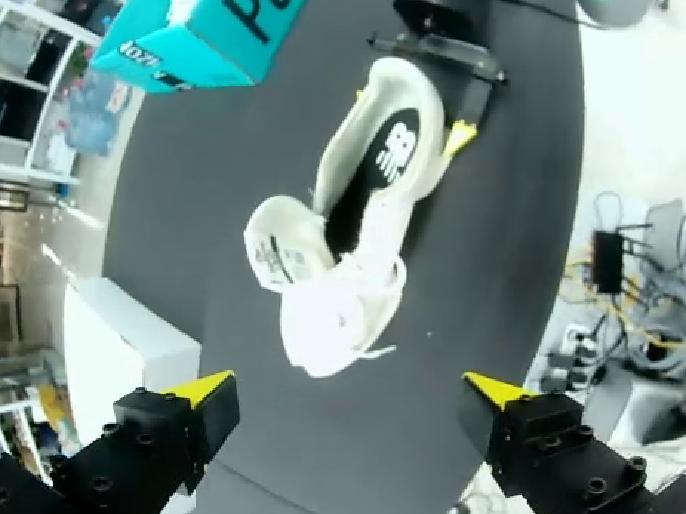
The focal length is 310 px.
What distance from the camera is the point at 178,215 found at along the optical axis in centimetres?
41.1

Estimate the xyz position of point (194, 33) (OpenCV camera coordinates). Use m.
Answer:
(-0.158, -0.237, 0.241)

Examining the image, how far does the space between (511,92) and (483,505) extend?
1.440 m

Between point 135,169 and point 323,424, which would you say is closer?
point 323,424

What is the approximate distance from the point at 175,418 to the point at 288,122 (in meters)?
0.356

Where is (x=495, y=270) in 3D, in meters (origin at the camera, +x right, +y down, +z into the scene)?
(0.147, 0.013, 0.278)

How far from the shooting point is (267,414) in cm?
35.6

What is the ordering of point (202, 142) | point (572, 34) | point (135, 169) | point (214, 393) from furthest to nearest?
point (135, 169) → point (202, 142) → point (572, 34) → point (214, 393)

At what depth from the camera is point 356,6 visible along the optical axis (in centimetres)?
33.0

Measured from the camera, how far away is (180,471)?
0.204 feet

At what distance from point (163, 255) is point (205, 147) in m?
0.172

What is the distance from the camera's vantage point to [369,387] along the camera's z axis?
0.315 m

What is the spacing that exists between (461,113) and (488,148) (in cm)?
5.6

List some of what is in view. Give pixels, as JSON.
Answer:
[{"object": "folded-back tongue", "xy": [276, 248]}]

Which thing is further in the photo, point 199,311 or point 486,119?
point 199,311

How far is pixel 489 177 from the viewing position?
281mm

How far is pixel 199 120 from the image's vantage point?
40.5cm

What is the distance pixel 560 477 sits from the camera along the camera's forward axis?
41 mm
